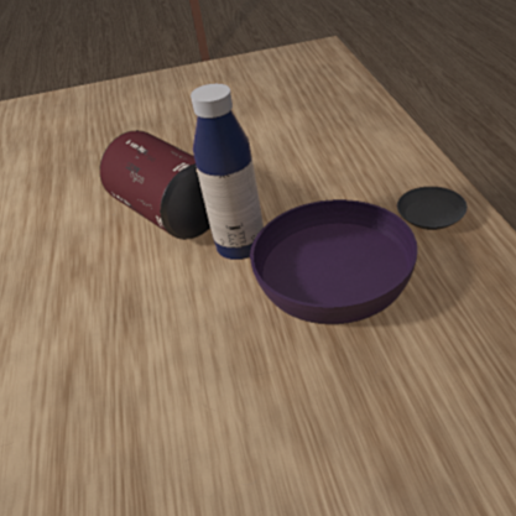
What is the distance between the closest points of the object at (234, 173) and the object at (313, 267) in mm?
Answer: 5
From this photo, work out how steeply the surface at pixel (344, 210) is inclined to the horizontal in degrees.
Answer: 78
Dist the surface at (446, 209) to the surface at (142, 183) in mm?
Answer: 277
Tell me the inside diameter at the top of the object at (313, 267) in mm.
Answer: 132
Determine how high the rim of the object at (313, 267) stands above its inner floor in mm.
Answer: 22
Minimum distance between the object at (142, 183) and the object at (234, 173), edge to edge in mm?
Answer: 12
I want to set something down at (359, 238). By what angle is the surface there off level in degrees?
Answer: 0
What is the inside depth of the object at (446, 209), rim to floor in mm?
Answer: 9
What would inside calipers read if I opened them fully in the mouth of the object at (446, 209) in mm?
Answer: 61
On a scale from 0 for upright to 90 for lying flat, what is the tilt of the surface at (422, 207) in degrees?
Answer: 90
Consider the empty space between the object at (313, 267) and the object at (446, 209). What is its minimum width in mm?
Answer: 17
